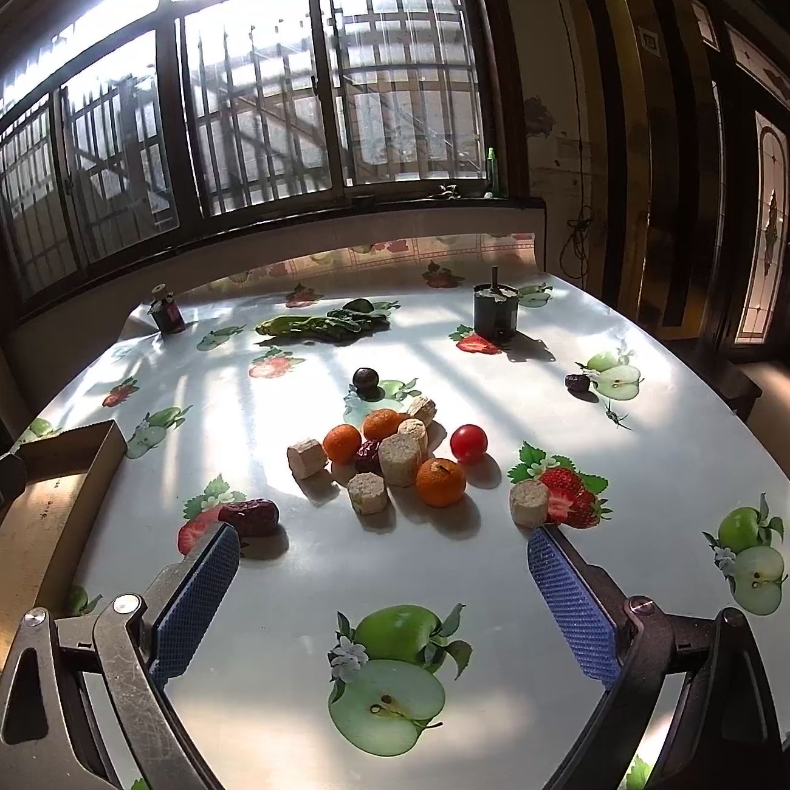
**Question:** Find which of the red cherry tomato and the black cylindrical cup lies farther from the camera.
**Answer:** black cylindrical cup

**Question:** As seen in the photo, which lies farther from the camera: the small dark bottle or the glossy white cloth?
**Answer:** small dark bottle

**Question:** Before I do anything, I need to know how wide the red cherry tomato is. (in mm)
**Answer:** 29

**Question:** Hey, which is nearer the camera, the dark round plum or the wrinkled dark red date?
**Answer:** wrinkled dark red date

